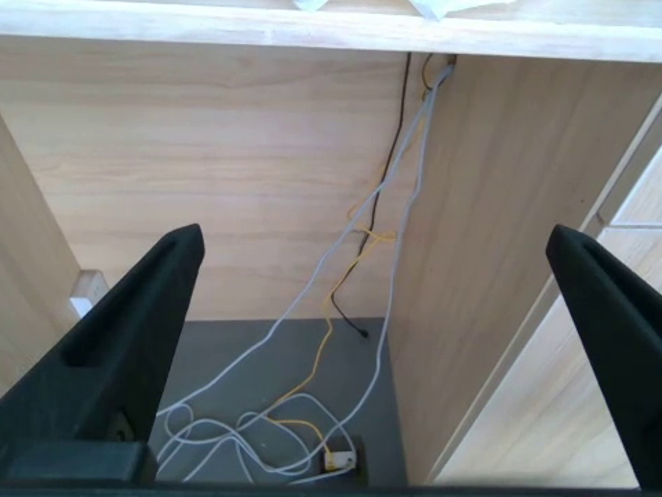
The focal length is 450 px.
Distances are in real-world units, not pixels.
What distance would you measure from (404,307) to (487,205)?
1.481 feet

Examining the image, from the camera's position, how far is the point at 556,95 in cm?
42.9

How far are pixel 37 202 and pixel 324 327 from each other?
26.40 inches

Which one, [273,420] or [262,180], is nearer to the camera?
[262,180]

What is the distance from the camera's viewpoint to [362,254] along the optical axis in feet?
3.433

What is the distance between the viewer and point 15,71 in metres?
0.757

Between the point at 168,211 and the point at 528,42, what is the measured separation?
32.77 inches

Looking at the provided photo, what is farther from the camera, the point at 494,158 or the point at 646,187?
the point at 494,158

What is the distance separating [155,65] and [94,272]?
521 millimetres

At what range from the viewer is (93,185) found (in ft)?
2.977

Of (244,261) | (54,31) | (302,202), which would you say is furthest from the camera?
(244,261)

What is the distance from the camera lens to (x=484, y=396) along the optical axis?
0.574 meters

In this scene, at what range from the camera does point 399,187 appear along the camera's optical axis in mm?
911

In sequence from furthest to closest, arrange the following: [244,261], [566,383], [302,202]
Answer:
[244,261] → [302,202] → [566,383]

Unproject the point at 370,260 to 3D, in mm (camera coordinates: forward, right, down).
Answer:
(1058, 90, 29)

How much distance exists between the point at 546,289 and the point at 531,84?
0.687 feet

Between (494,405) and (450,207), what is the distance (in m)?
0.294

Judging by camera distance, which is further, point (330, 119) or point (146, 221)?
point (146, 221)

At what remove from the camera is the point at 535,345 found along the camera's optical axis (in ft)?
1.539

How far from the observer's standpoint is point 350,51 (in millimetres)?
739

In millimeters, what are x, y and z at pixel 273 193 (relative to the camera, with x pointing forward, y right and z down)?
(929, -112, -105)

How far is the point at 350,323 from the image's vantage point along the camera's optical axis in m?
1.193

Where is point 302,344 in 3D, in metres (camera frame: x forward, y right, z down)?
(1.152, -0.069, 0.239)
